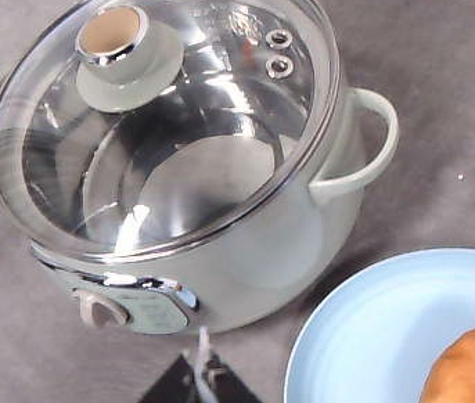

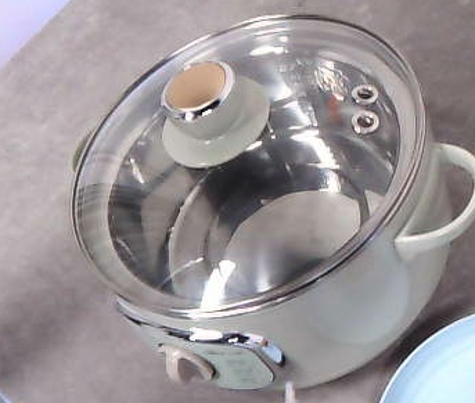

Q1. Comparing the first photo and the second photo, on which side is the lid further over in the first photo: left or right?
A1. left

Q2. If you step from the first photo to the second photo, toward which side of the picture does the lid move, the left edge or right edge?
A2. right edge

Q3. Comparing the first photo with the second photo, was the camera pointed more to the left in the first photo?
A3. no

